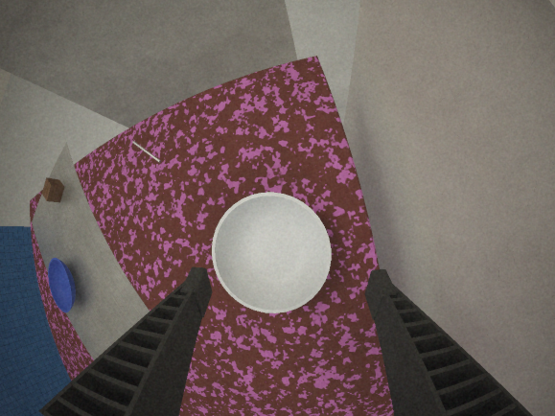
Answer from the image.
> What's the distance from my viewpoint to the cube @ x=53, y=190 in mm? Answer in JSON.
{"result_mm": 277}
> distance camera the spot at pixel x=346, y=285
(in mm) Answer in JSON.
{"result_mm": 208}
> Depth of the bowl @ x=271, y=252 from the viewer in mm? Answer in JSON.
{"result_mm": 219}
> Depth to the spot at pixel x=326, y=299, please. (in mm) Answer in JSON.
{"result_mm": 210}
